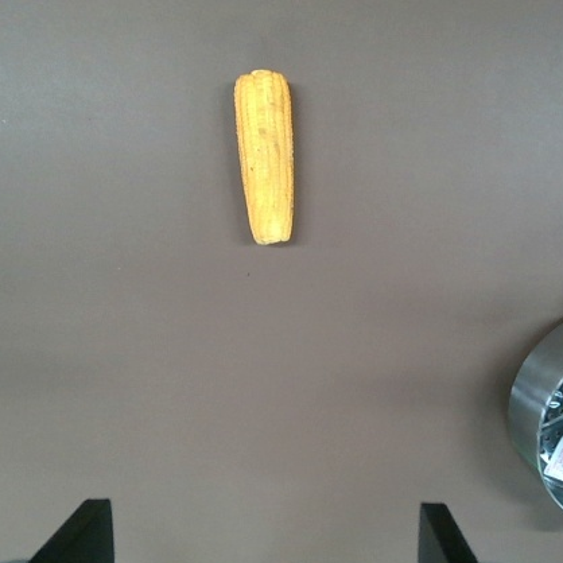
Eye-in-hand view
Prompt: What move in the plane normal to the approach direction makes the tool tip face the corn head-on? No need to be exact.
Response: 2 cm left and 20 cm up.

Prompt: how far forward along the approach axis is the corn relative to the finger tips
No need to be exact.
Response: 33 cm.

